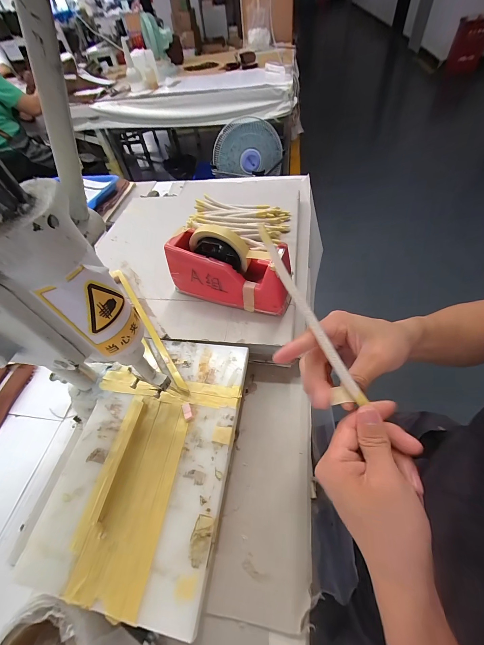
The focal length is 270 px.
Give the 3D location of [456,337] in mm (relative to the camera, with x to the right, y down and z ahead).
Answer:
(264, 18, 326)

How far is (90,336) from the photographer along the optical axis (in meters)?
0.214

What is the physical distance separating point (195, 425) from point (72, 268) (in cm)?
24.1

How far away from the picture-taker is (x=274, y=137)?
1514mm

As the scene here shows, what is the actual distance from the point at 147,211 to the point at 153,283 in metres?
0.275

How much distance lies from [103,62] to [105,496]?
9.072ft

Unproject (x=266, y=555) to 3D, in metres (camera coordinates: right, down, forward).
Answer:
(0.028, 0.266, 0.303)

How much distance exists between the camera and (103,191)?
29.99 inches

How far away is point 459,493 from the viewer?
0.896 feet

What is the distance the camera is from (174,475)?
0.308 m

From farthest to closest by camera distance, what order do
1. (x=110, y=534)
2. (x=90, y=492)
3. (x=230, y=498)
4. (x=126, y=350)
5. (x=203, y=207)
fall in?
(x=203, y=207) > (x=230, y=498) > (x=90, y=492) > (x=110, y=534) > (x=126, y=350)

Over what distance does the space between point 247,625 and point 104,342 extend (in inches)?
12.59

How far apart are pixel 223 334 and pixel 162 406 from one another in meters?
0.137

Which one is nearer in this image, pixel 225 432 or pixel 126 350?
pixel 126 350

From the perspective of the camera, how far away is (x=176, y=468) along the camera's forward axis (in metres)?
0.312

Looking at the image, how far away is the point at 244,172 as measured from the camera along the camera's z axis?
1.495 meters

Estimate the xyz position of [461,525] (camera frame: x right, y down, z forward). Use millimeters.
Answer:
(211, 195, 255)

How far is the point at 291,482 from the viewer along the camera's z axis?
13.59 inches

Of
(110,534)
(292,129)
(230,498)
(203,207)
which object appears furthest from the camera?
(292,129)

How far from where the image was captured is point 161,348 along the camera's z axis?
41.2 cm

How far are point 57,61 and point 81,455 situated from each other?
0.378 m

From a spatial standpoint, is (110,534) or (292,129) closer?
(110,534)

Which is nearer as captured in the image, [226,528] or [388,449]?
[388,449]
